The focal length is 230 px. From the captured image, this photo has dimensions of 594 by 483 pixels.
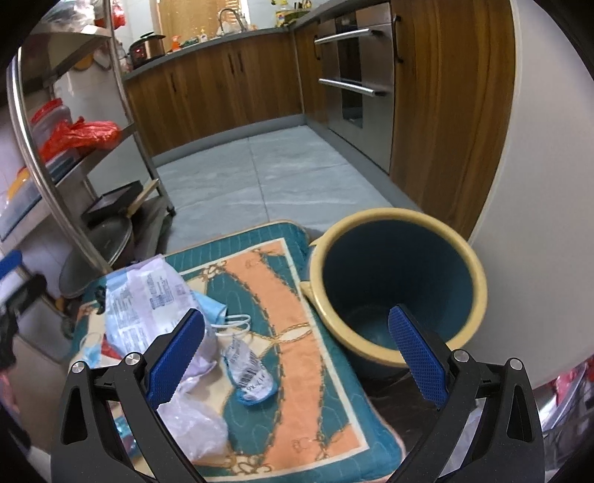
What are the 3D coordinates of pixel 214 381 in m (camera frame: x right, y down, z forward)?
(-0.103, 0.167, 0.233)

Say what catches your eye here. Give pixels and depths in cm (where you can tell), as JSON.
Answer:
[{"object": "steel rack", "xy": [36, 162]}, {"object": "small blue-edged wrapper", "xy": [249, 375], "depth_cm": 20.2}, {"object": "clear plastic bag", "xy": [193, 424]}, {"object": "white wall", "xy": [538, 186]}, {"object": "large pale blue printed bag", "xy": [145, 297], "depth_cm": 23.3}]

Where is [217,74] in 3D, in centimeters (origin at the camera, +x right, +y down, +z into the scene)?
(-52.2, -111.8, 111.1)

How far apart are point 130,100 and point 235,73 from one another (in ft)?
2.512

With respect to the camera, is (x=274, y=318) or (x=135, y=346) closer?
(x=135, y=346)

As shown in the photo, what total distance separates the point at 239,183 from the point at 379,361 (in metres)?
0.986

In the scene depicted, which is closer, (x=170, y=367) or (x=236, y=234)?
(x=170, y=367)

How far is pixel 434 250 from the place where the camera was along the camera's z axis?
1.118ft

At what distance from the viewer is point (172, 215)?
2.991ft

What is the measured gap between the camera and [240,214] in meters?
0.851

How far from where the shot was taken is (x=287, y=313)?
28.9 centimetres

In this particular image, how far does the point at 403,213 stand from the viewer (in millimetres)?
354

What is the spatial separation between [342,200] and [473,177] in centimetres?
51.4

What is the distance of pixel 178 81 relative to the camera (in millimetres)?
1056

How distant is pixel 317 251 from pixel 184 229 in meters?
0.712

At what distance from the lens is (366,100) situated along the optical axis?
26.44 inches

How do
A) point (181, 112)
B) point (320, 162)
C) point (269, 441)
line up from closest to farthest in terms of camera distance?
1. point (269, 441)
2. point (320, 162)
3. point (181, 112)

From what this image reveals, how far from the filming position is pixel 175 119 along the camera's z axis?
4.065ft
